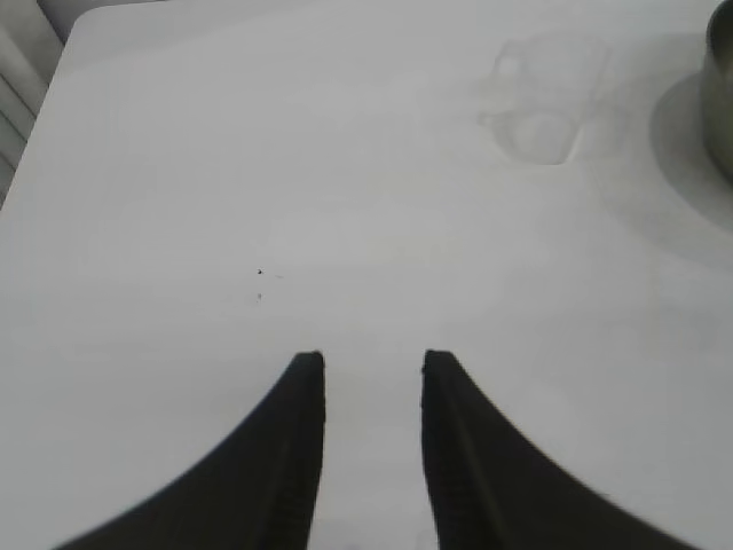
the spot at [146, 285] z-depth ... 428mm
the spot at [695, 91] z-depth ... 518mm
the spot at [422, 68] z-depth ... 554mm
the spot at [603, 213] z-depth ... 441mm
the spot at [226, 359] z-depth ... 392mm
